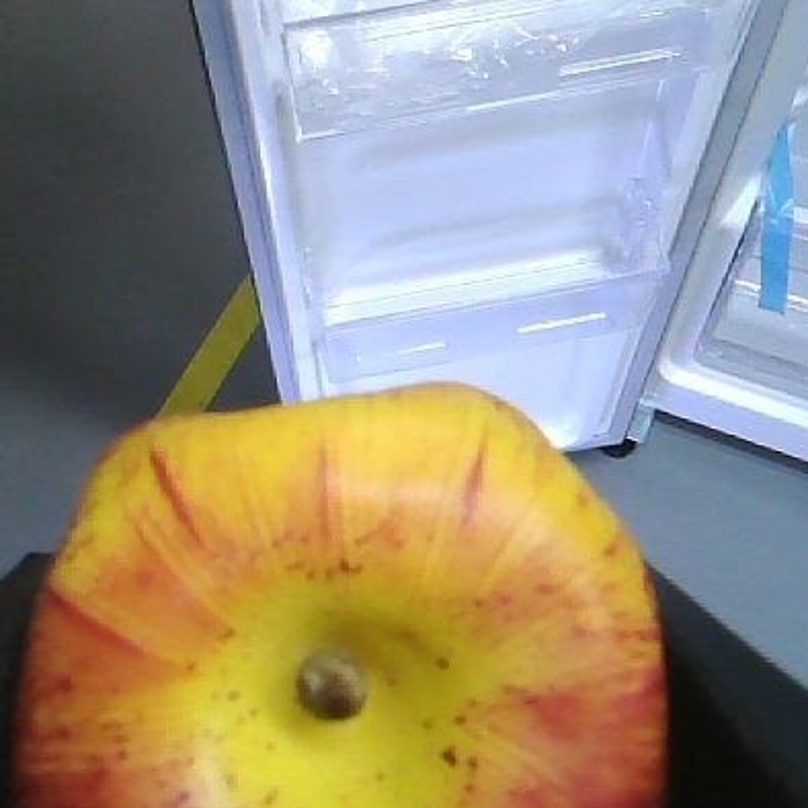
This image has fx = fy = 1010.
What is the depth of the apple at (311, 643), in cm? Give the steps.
Physical size ~ 5.9 cm
Edges: (29, 643), (661, 643)
Apparent size = 661 - 29 = 632 px
Depth = focal length * physical size / apparent size = 1010 * 5.9 / 632 = 9.4 cm
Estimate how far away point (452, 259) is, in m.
0.839
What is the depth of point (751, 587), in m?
1.131
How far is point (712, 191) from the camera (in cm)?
80.1
